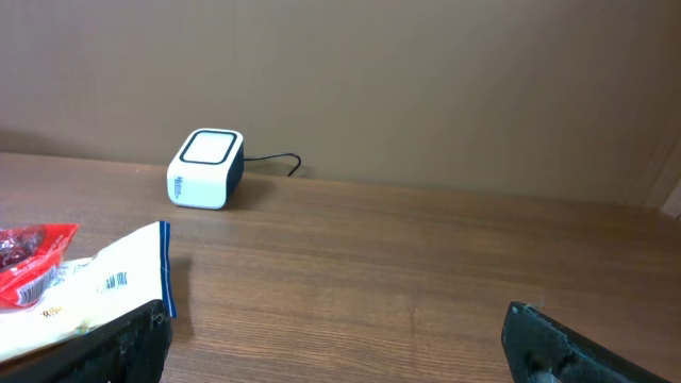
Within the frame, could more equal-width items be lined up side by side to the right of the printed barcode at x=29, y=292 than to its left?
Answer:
Yes
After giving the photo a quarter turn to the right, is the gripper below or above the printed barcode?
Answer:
Below
